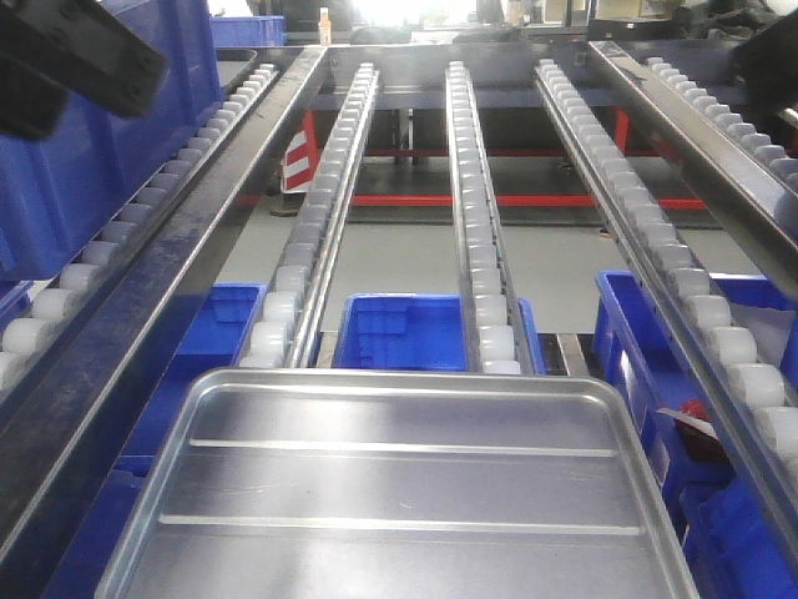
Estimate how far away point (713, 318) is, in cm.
41.8
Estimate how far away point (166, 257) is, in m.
0.46
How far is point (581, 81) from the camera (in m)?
1.05
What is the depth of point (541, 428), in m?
0.33
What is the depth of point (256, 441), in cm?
32.0
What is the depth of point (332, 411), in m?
0.34
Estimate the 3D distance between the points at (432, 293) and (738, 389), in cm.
194.7
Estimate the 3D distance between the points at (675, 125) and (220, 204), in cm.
50.2
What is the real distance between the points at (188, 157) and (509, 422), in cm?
52.9
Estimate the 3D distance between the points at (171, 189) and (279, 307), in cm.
27.9
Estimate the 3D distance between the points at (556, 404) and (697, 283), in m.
0.18
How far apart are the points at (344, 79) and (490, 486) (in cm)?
91.5
